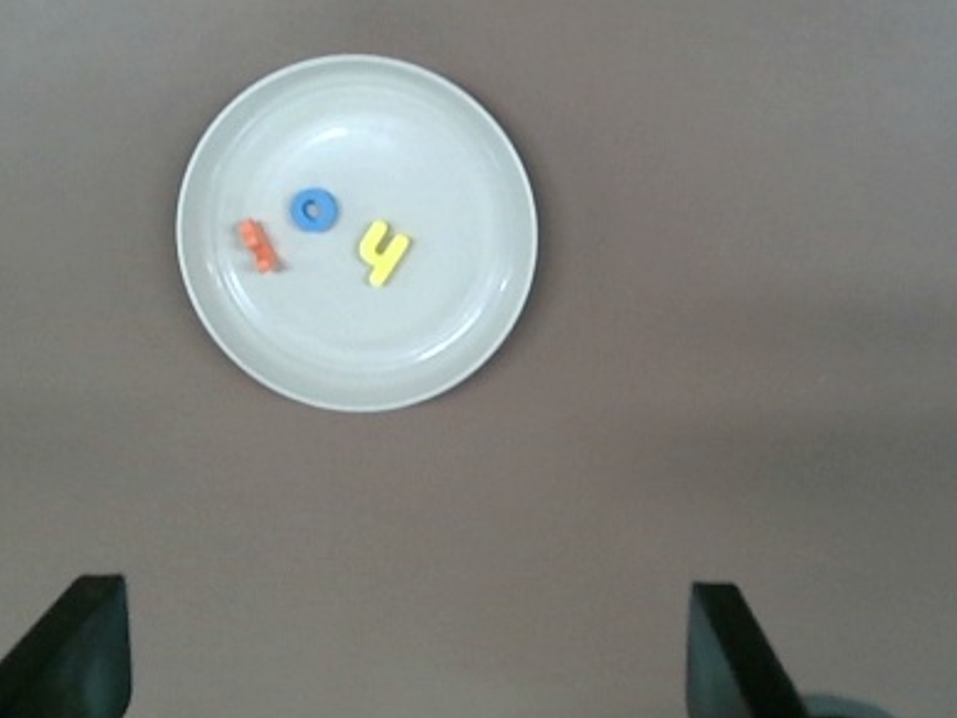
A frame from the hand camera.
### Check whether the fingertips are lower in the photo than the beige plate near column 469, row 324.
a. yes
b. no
a.

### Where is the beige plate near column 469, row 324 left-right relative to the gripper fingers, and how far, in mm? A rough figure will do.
9 mm to the right

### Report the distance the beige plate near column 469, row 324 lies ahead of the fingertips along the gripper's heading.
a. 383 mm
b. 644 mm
a.

